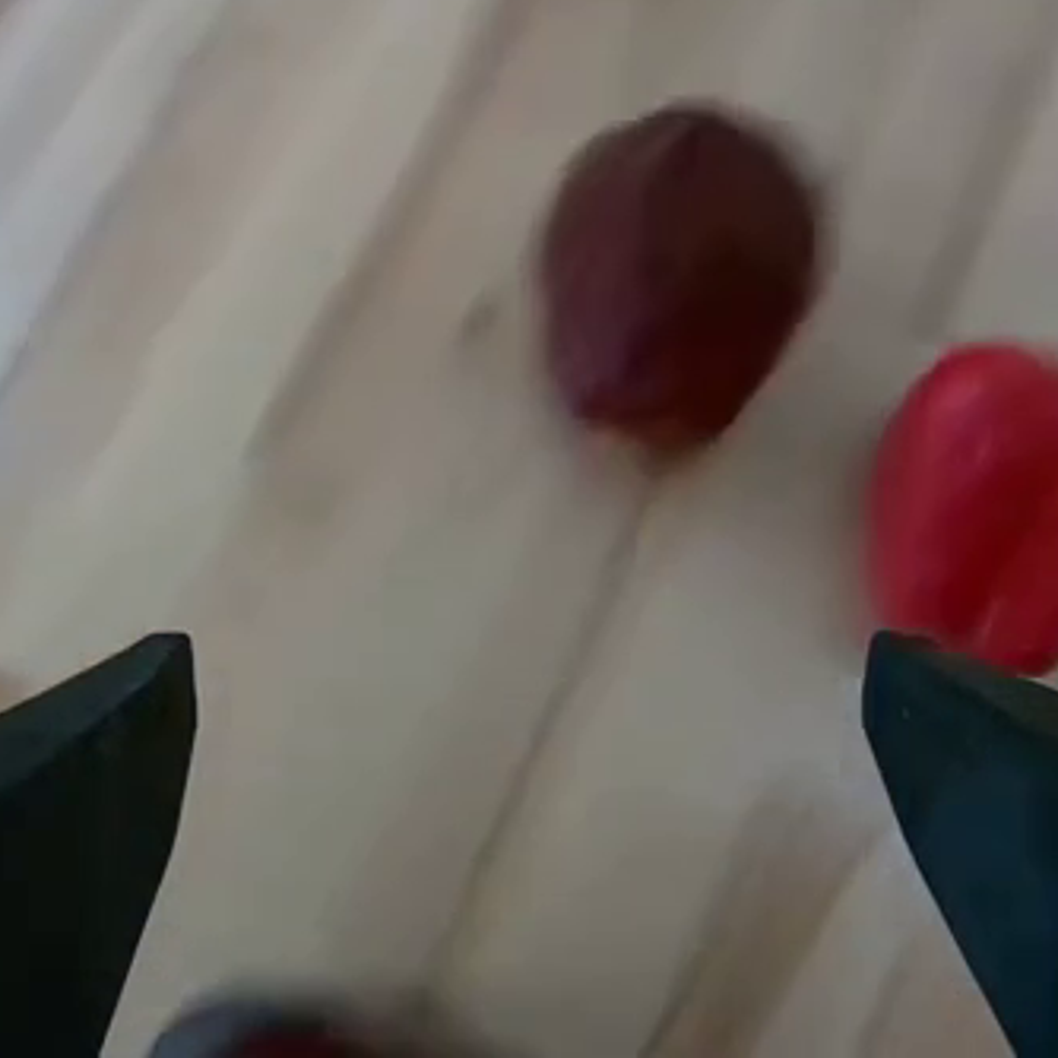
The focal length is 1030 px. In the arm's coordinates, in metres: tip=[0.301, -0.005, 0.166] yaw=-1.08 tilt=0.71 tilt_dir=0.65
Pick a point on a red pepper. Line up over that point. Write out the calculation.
Red pepper: pixel (1034, 505)
Where the gripper would land: (574, 793)
Offset right in the picture: about 0.104 m
Offset up in the picture: about 0.055 m
Picture right, in the arm's axes = (cos(yaw), sin(yaw)) = (cos(-1.08), sin(-1.08)) = (0.471, -0.882)
Picture up, in the arm's axes = (-sin(yaw), cos(yaw)) = (0.882, 0.471)
Move = offset right * picture right + offset up * picture up = 0.104 * (0.471, -0.882) + 0.055 * (0.882, 0.471) = (0.097, -0.066) m
Goal = tip + move = (0.301, -0.005) + (0.097, -0.066) = (0.398, -0.071) m
Distance to move = sqrt(0.097^2 + (-0.066)^2) = 0.117 m
Lined up to begin with (within 0.02 m)? 0.117 >= 0.02, so no
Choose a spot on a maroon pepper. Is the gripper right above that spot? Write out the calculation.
Maroon pepper: pixel (679, 270)
Where the gripper would land: (574, 793)
Offset right in the picture: about 0.032 m
Offset up in the picture: about 0.115 m
Picture right, in the arm's axes = (cos(yaw), sin(yaw)) = (cos(-1.08), sin(-1.08)) = (0.471, -0.882)
Picture up, in the arm's axes = (-sin(yaw), cos(yaw)) = (0.882, 0.471)
Move = offset right * picture right + offset up * picture up = 0.032 * (0.471, -0.882) + 0.115 * (0.882, 0.471) = (0.117, 0.026) m
Goal = tip + move = (0.301, -0.005) + (0.117, 0.026) = (0.418, 0.021) m
Distance to move = sqrt(0.117^2 + 0.026^2) = 0.120 m
Lined up (within 0.02 m)? 0.120 >= 0.02, so no
